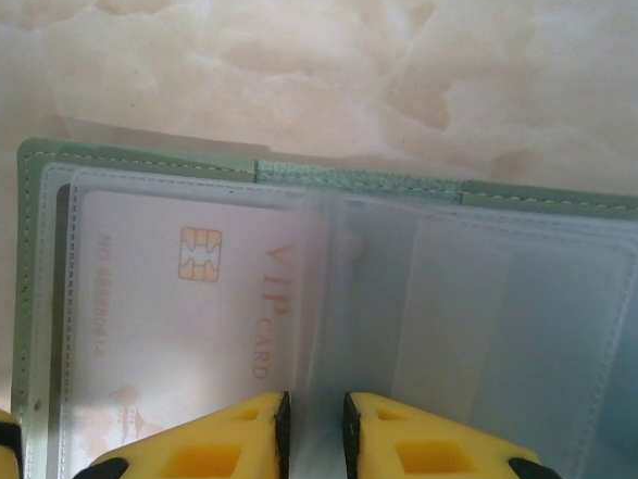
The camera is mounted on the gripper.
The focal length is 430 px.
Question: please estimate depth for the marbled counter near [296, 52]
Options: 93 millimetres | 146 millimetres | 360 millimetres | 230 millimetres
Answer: 93 millimetres

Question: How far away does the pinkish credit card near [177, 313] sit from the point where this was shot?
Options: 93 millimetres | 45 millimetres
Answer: 93 millimetres

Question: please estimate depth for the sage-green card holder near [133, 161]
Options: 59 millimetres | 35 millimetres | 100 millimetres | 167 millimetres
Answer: 100 millimetres

